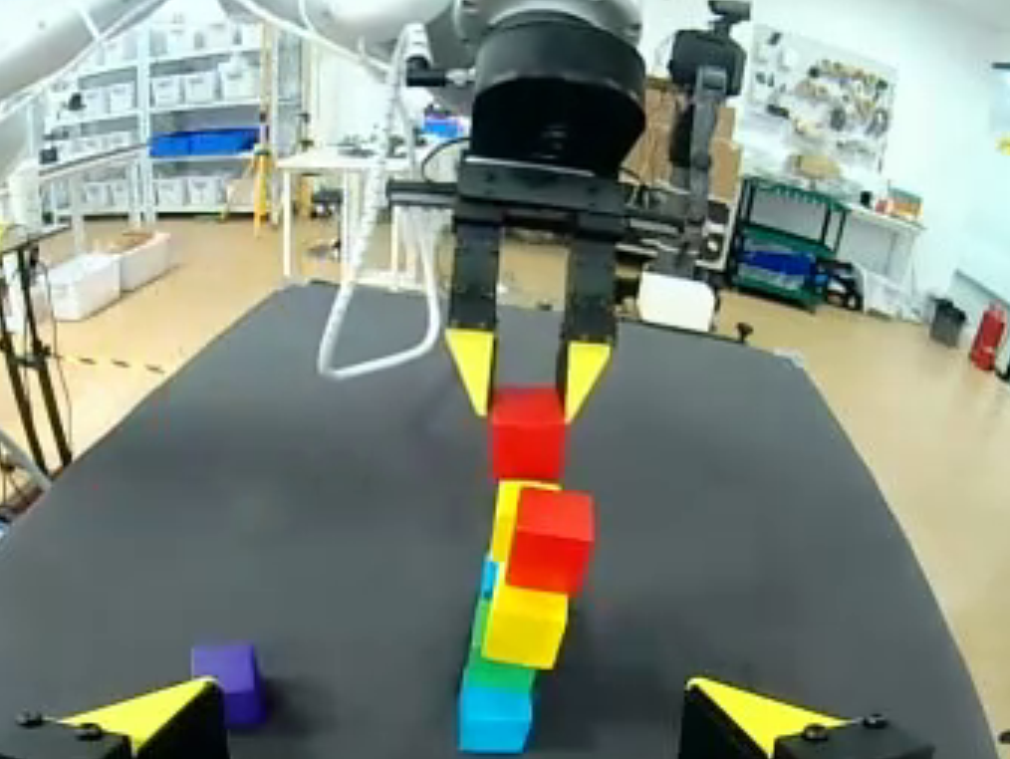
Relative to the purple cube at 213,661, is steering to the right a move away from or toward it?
away from
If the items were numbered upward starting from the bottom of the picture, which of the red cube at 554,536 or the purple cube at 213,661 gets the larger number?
the red cube
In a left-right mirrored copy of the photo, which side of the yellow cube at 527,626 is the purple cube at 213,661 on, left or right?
right
